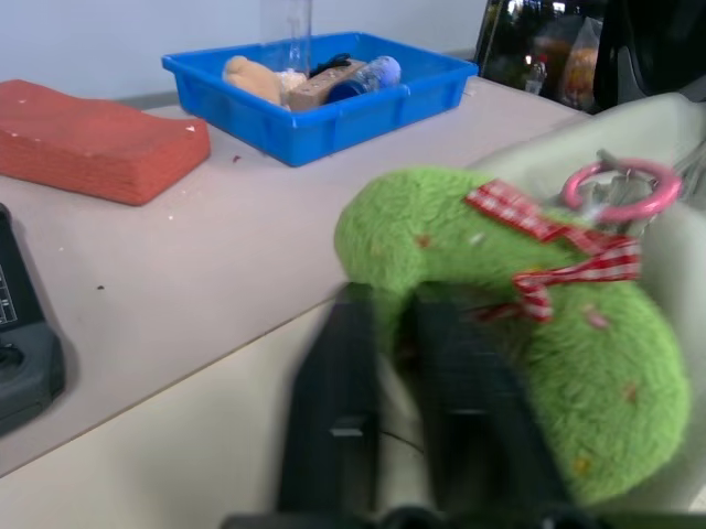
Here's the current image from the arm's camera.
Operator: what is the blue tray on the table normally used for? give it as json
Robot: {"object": "blue tray", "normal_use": "holding and organizing small items"}
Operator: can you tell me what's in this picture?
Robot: a dark gripper is at a fuzzy green plush with a red and white checkered ribbon and a pink ring, with a blue tray of odds and ends and a reddish block on the table behind it.
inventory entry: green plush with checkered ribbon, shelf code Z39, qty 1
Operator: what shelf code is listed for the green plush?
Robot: the shelf code listed for the green plush is Z39.
Operator: Depth-wise, which is further back, the surface at x=221, y=328 or the surface at x=21, y=370?
Robot: The surface at x=221, y=328.
Operator: Between the fuzzy green plush keychain seen at x=499, y=295 and the surface at x=28, y=143, what's closest to the camera?
Robot: The fuzzy green plush keychain seen at x=499, y=295.
